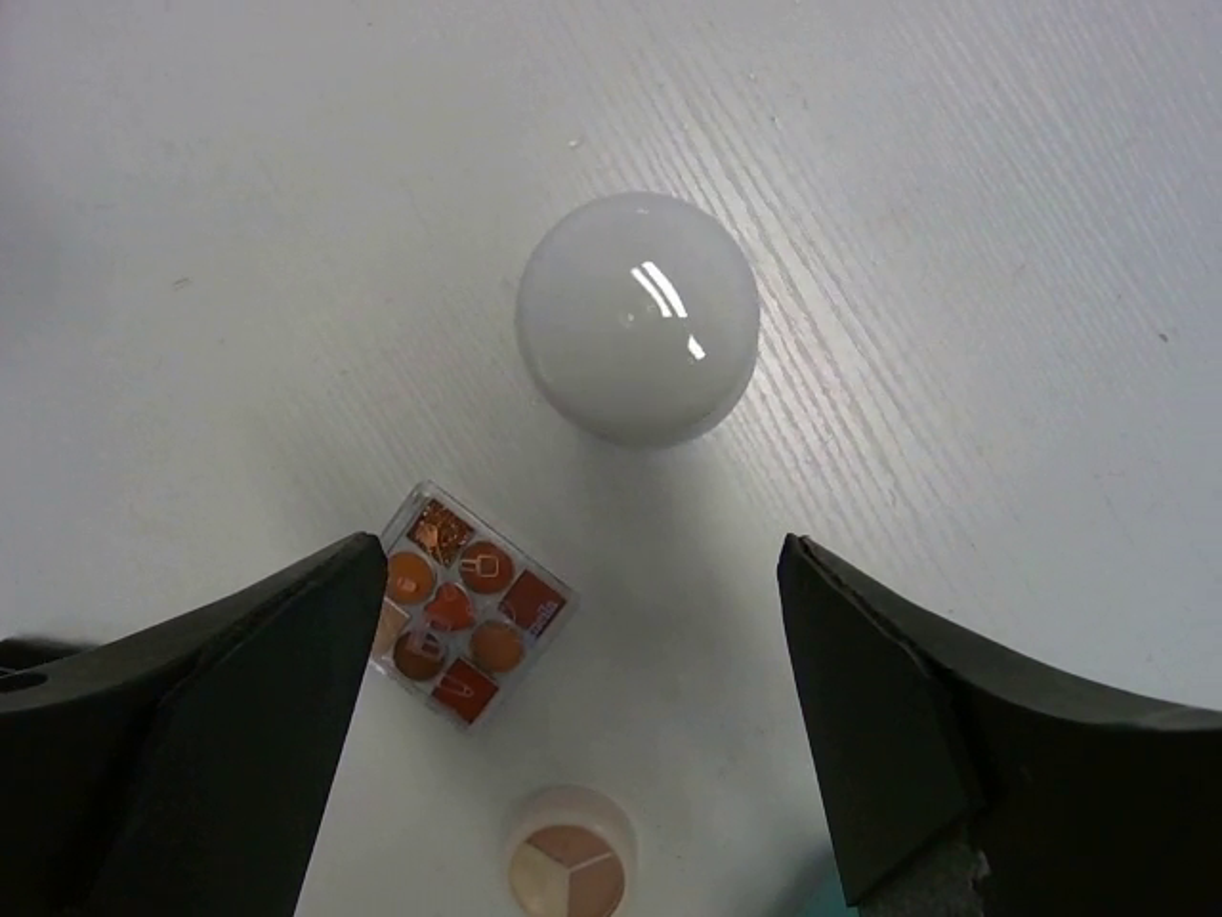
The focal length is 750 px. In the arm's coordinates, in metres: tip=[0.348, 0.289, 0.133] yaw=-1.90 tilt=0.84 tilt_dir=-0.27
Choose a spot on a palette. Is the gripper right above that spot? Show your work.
Palette: at (472, 610)
Going straight down, the gripper lands at: (616, 502)
Gap right in the image ~ -0.052 m
Gap up in the image ~ -0.040 m
Image right, in the arm's axes = (cos(yaw), sin(yaw)) = (cos(-1.90), sin(-1.90)) = (-0.323, -0.946)
Image up, in the arm's axes = (-sin(yaw), cos(yaw)) = (0.946, -0.323)
Move = gap right * image right + gap up * image up = -0.052 * (-0.323, -0.946) + (-0.040) * (0.946, -0.323) = (-0.021, 0.062) m
Target = tip + move = (0.348, 0.289) + (-0.021, 0.062) = (0.327, 0.351) m
Distance to move = sqrt((-0.021)**2 + 0.062**2) = 0.065 m
Lined up (within 0.02 m)? 0.065 >= 0.02, so no
